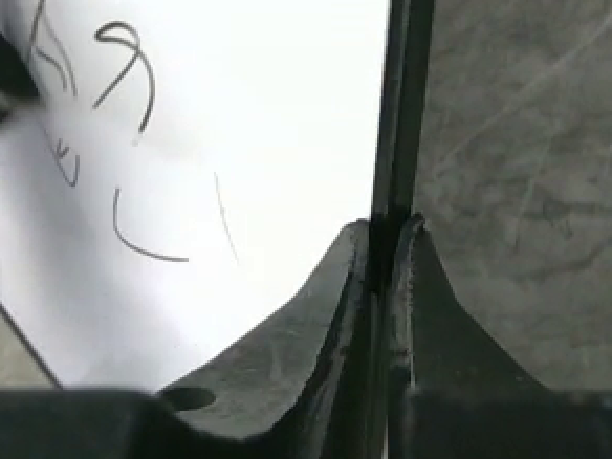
Determine whether point 575,283 is positioned farther from the camera than point 401,281. Yes
Looking at this photo, what's the depth of point 495,325? A rough figure will do. 11 inches
Point 151,170 — depth? A rough figure will do. 9 inches
Can you measure point 401,281 to point 53,72? A rough figure will do. 7 inches
How far is it from point 151,170 over to point 348,143? A rough figure will do. 3 inches
What's the range from the camera to point 460,361? A rough figure will do. 3 inches
